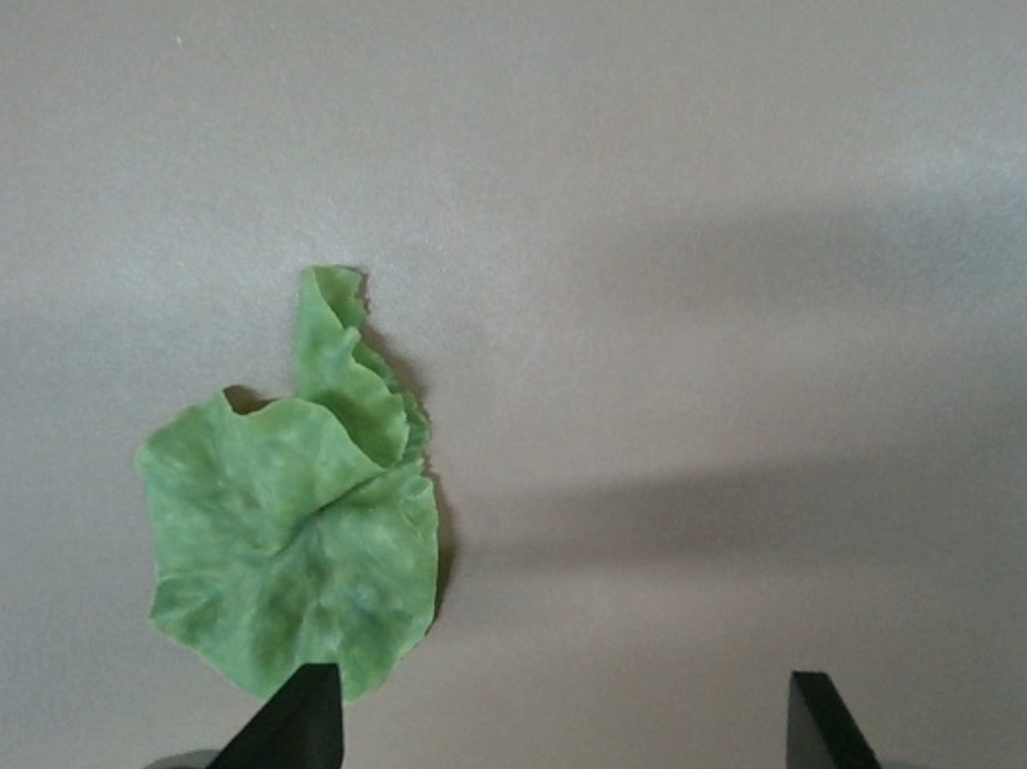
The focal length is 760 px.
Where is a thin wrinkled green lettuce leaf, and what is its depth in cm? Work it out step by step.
Position in the image: (292, 511)
Opposite edges: (146, 500), (425, 475)
Span in the image = √((425 − 146)² + (500 − 475)²) = 280 px
Actual span ≈ 9.2 cm
Depth = focal length × actual span ÷ span in the image = 760 × 9.2 ÷ 280 = 25.0 cm
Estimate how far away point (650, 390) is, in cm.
24.9
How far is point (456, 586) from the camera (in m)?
0.263
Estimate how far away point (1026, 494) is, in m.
0.256
